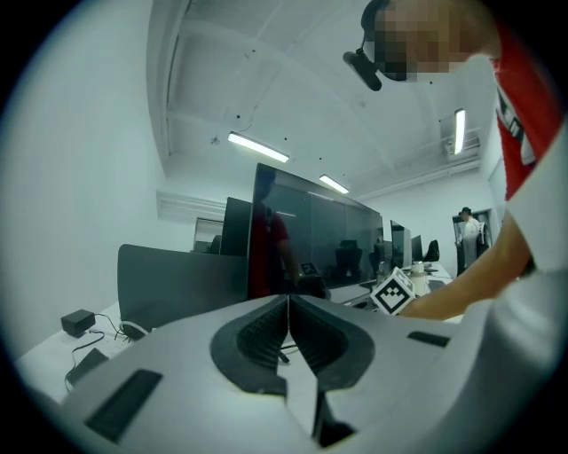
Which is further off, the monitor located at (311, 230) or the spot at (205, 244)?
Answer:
The spot at (205, 244)
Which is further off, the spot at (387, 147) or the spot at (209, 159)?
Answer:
The spot at (209, 159)
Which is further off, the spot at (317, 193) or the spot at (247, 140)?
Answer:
The spot at (247, 140)
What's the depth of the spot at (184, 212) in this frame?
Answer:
271 cm
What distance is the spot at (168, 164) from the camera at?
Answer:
245 cm
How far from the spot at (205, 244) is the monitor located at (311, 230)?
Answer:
304 cm
